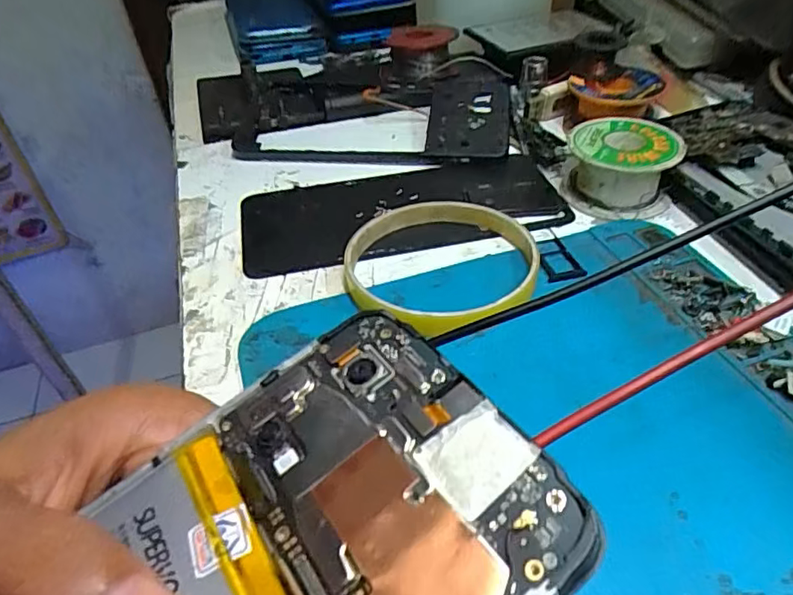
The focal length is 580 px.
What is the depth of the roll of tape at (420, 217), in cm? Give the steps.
Edge pixels: (342, 270), (539, 270)
Actual size: about 8.6 cm
Size in pixels = 539 - 342 = 197 px
Depth = focal length * actual size / size in pixels = 580 * 8.6 / 197 = 25.3 cm
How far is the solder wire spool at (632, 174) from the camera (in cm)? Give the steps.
Edge pixels: (566, 158), (684, 158)
Actual size: about 5.7 cm
Size in pixels = 684 - 566 = 118 px
Depth = focal length * actual size / size in pixels = 580 * 5.7 / 118 = 28.0 cm
